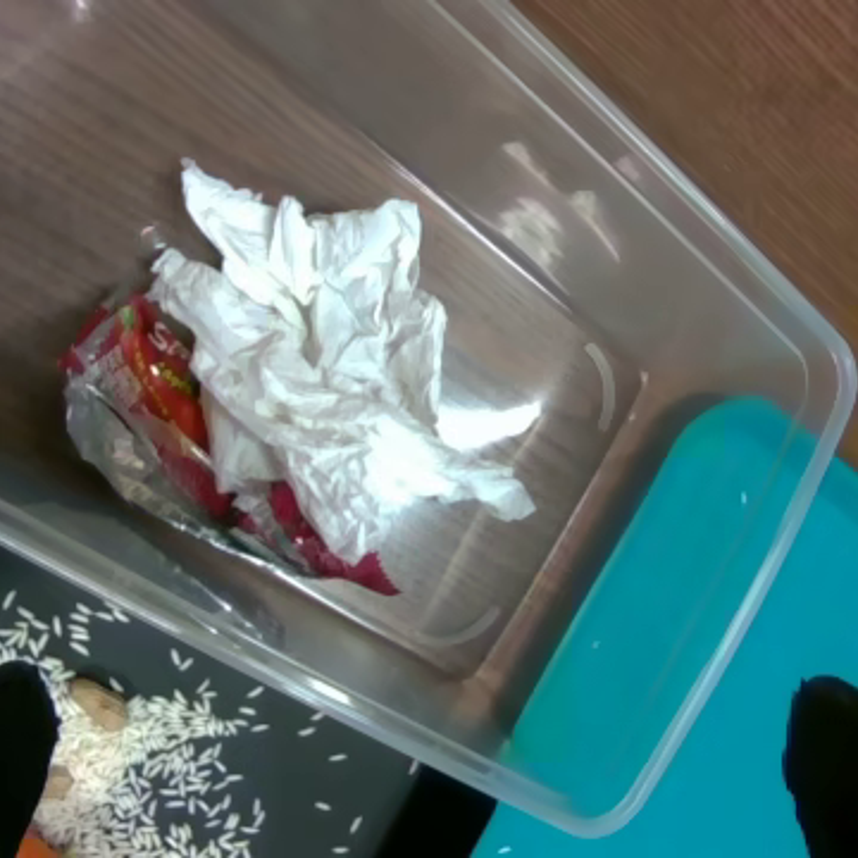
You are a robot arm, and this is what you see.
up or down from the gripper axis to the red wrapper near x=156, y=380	down
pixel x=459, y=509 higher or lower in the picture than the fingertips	higher
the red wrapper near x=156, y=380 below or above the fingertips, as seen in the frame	above
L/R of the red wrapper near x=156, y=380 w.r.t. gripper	left
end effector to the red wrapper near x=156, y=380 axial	16.3 centimeters
